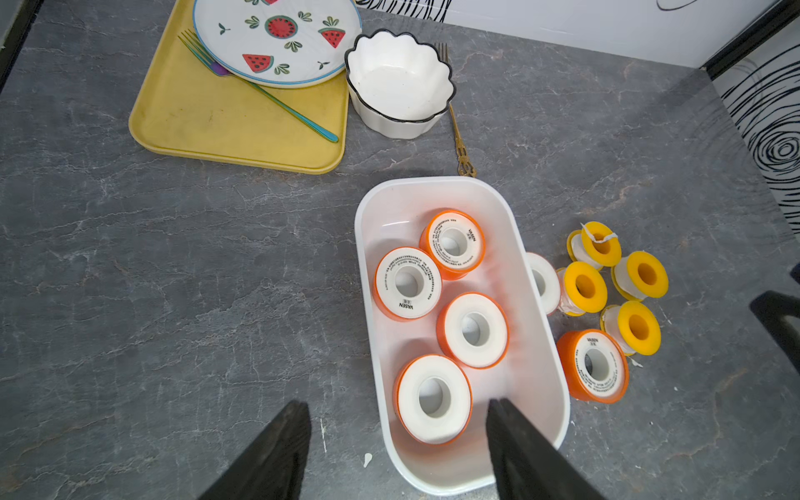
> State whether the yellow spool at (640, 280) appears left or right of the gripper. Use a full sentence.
To bring the tool in line with the yellow spool at (640, 280), nudge it right.
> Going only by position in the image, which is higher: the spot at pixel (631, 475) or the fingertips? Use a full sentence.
The fingertips are higher in the image.
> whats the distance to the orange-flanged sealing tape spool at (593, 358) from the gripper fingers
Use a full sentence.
The orange-flanged sealing tape spool at (593, 358) is located 32.3 cm from the end effector's fingertips.
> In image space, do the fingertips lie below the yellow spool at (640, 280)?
Yes.
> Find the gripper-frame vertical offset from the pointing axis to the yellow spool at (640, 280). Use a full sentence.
For the arm to point straight at the yellow spool at (640, 280), its up/down shift in the tool frame is 10.0 cm down.
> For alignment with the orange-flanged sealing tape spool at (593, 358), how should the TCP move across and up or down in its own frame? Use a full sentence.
The sideways and vertical offset from the gripper's axis to the orange-flanged sealing tape spool at (593, 358) is 22.4 cm right and 15.7 cm down.
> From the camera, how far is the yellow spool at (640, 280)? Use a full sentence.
From the look of it, the yellow spool at (640, 280) is 35.1 cm from the camera.
